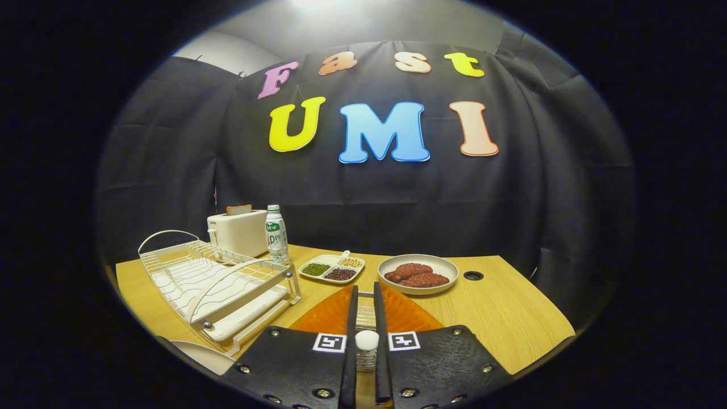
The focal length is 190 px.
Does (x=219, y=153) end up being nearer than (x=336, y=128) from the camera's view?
No

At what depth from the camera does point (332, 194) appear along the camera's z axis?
0.711 meters

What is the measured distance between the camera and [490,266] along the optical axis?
448mm

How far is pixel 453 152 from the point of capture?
0.615m

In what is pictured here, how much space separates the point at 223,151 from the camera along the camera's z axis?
2.609 feet

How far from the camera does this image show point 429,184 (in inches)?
25.45

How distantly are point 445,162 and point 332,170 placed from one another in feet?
1.419

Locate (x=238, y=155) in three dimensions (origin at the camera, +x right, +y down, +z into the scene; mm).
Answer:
(-704, -348, 775)

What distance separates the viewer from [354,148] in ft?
2.226

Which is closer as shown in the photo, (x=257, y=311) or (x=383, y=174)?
(x=257, y=311)

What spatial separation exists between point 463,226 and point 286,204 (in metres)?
0.726

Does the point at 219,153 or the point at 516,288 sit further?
the point at 219,153

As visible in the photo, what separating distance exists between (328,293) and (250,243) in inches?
12.52

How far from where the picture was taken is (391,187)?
0.672 meters

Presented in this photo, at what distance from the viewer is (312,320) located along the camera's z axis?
85 mm

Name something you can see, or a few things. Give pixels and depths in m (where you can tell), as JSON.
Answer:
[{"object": "orange plate", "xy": [406, 315]}, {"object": "round pale bowl", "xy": [418, 274], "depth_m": 0.406}, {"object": "white three-part dish", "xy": [332, 268], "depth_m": 0.455}, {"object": "white wire rack", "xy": [216, 278]}, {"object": "wooden bench", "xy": [511, 318]}, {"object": "upright bottle", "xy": [276, 234], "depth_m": 0.464}]

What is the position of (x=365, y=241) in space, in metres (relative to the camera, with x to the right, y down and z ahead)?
(-0.014, 0.132, 0.708)

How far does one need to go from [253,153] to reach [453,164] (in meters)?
0.909
